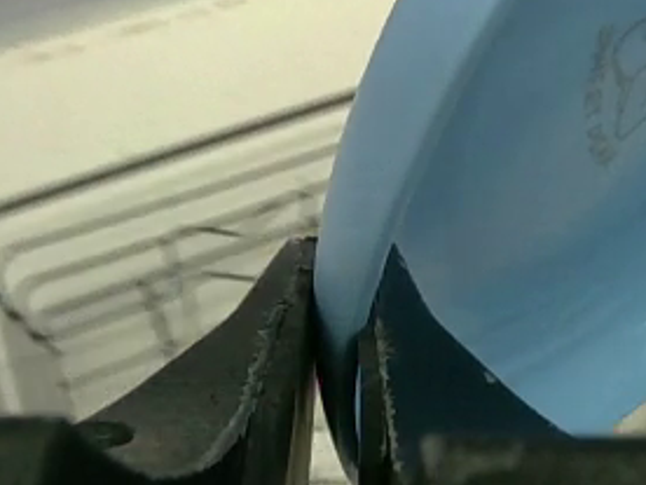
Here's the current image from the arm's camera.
The distance between the camera and the point at (356,71) comes out to 65.0 cm.
Checking the point at (263,251) against the point at (293,303), the farther from the camera turns out to be the point at (263,251).
Relative to the camera, the point at (176,383) sits at a depth of 9.4 cm.
The distance from the point at (434,401) to the point at (429,71) is 3.5 cm.
Of the point at (434,401) and the point at (324,69), the shallower in depth is the point at (434,401).
The distance between the camera and the point at (429,71) comes out to 9.6 cm.
